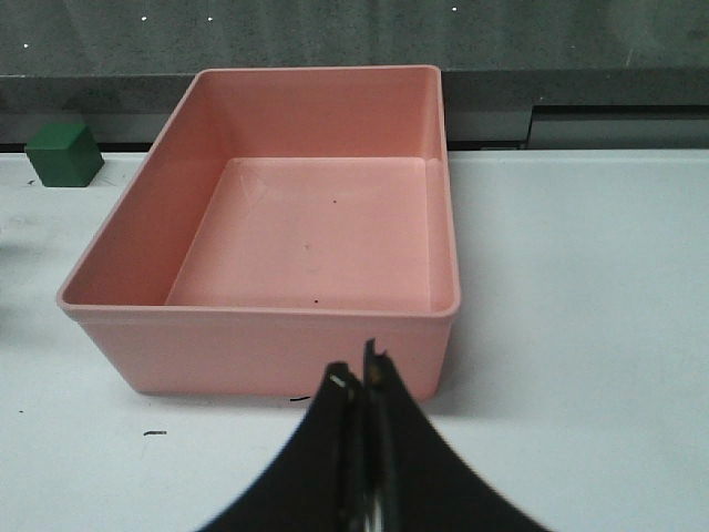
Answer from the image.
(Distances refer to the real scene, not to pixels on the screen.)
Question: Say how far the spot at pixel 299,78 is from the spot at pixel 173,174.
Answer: 15.8 cm

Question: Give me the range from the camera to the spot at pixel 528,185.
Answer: 54.1 cm

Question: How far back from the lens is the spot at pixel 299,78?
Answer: 52.9 cm

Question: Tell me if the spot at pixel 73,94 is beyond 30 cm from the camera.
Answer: yes

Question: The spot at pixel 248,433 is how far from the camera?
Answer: 36.5 cm

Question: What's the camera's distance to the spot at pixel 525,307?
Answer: 43.1 cm

